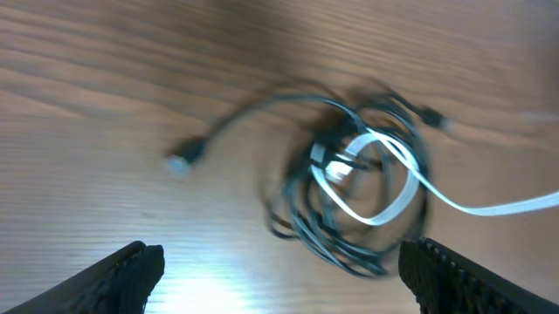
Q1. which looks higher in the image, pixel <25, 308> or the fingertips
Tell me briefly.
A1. The fingertips are higher in the image.

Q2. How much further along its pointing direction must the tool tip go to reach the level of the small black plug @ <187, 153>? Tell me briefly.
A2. About 13.0 centimetres, forward only.

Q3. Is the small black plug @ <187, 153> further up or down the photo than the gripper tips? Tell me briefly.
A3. In the photo, the small black plug @ <187, 153> appears further up.

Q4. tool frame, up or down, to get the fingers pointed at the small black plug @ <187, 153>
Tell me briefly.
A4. It's down in the gripper's frame.

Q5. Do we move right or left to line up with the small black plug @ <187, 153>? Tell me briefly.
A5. Looks like left.

